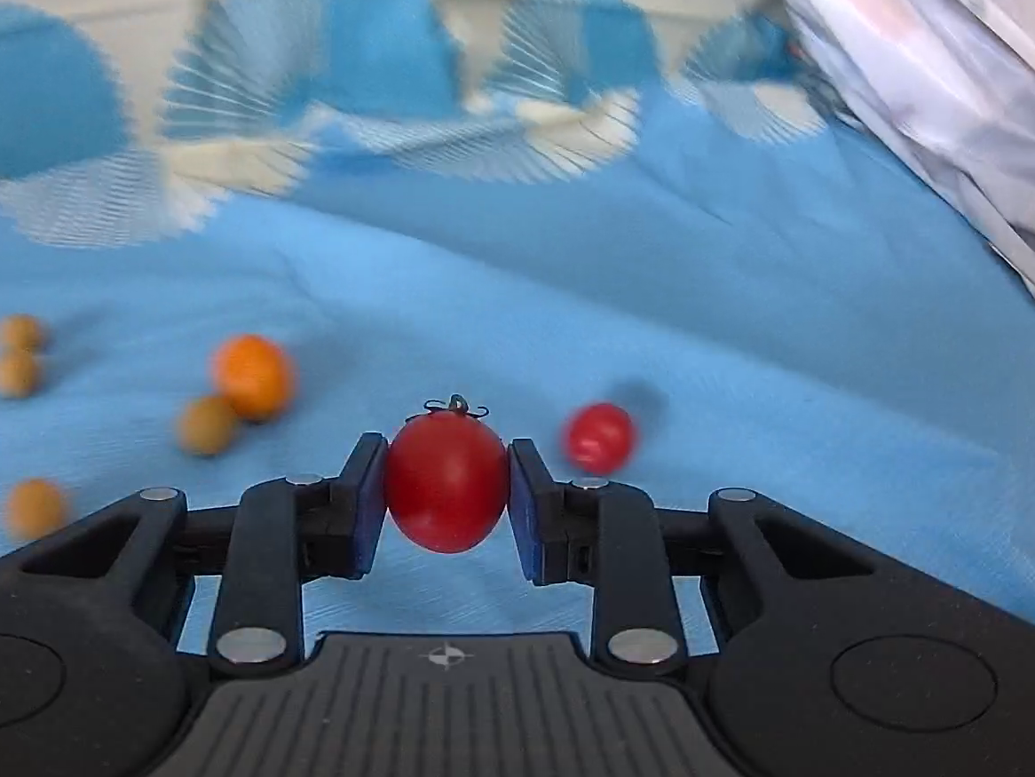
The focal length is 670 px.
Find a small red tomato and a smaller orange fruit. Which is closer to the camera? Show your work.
Small red tomato: pixel (601, 432), depth ≈ 26.4 cm
Smaller orange fruit: pixel (35, 509), depth ≈ 21.6 cm
Comparison: 21.6 < 26.4
Answer: smaller orange fruit
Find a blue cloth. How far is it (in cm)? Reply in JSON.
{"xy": [803, 332], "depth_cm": 35.3}
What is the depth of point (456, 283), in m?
0.345
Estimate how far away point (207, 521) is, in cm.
9.0
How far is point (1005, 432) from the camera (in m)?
0.278
